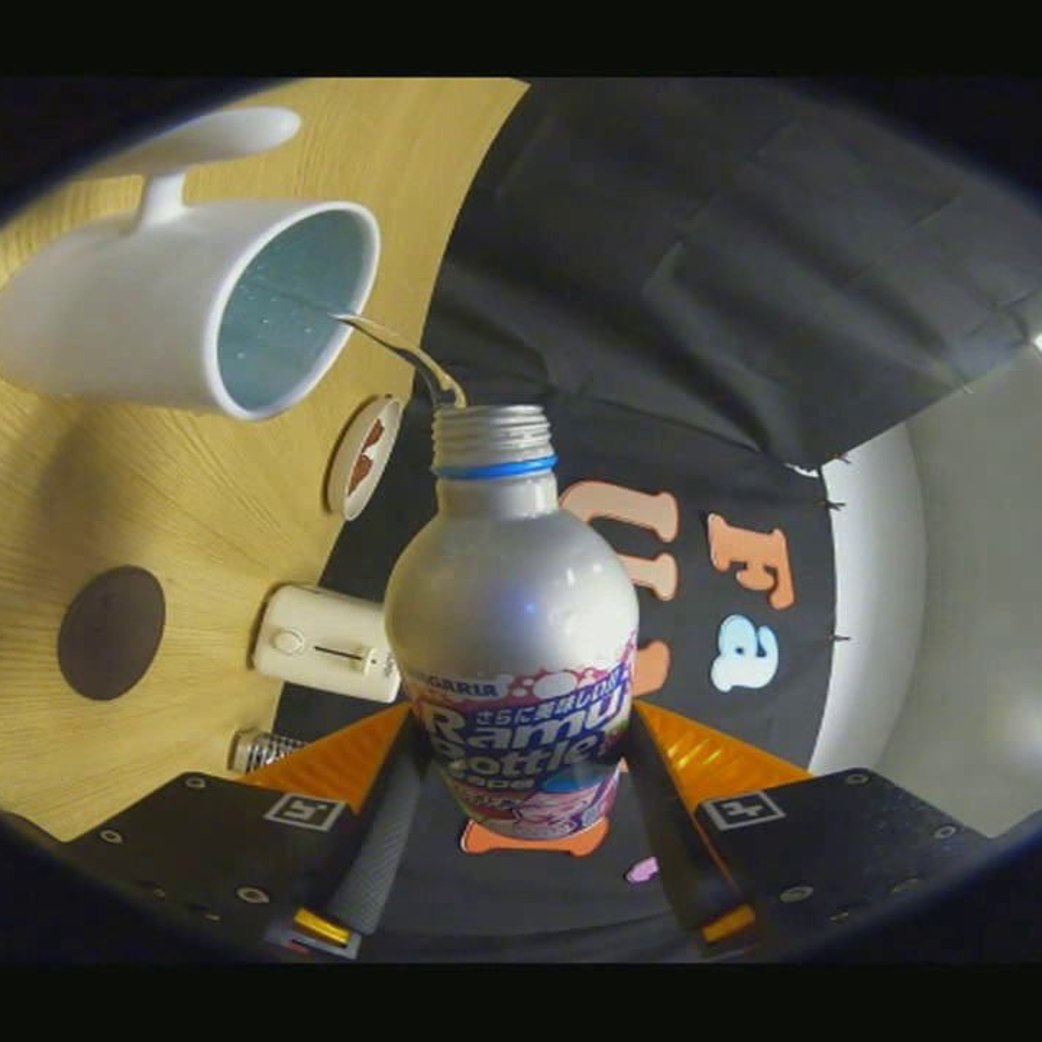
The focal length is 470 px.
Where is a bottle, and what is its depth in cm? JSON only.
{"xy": [510, 595], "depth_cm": 9.6}
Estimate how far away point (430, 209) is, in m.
0.404
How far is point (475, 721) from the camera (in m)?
0.105
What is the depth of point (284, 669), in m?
0.469
